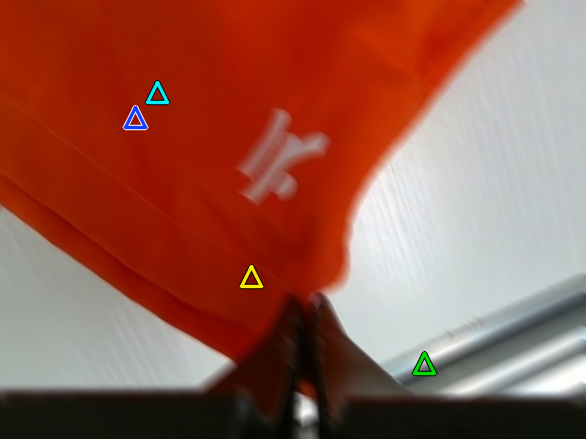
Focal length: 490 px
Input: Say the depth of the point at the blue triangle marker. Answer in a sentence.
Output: The point at the blue triangle marker has a depth from the camera of 20.2 centimeters.
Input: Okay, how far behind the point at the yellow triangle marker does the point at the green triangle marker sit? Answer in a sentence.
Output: Relative to the point at the yellow triangle marker, the point at the green triangle marker is further back by 5.7 centimeters.
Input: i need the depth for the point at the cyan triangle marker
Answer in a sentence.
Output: The z-distance from the camera to the point at the cyan triangle marker is 20.1 centimeters.
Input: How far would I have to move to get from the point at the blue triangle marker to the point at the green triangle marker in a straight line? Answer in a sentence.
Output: Between the point at the blue triangle marker and the point at the green triangle marker, the distance is 19.1 centimeters.
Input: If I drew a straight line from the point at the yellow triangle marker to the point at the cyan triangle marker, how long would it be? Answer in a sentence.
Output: The distance of the point at the yellow triangle marker from the point at the cyan triangle marker is about 8.3 centimeters.
